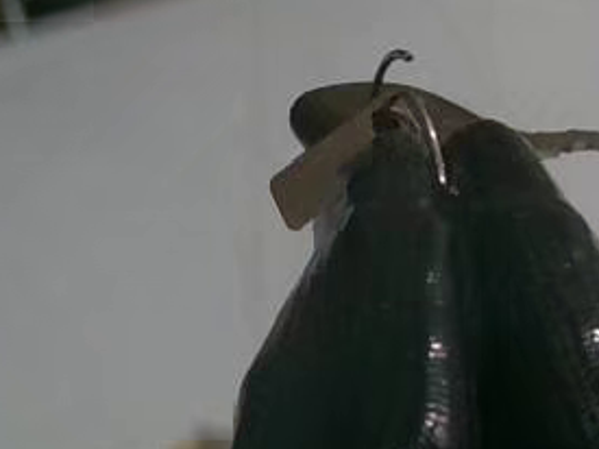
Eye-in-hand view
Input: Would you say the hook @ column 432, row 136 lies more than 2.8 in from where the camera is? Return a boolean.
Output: True
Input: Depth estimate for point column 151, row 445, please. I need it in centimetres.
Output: 21.9 cm from the camera.
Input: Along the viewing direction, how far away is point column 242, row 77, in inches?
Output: Its depth is about 15.9 in.
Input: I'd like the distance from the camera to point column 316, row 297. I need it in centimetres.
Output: 6.9 cm, roughly.
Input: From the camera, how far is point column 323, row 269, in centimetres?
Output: I'd say 7.1 cm.
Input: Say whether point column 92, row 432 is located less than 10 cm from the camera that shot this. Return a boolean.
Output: False
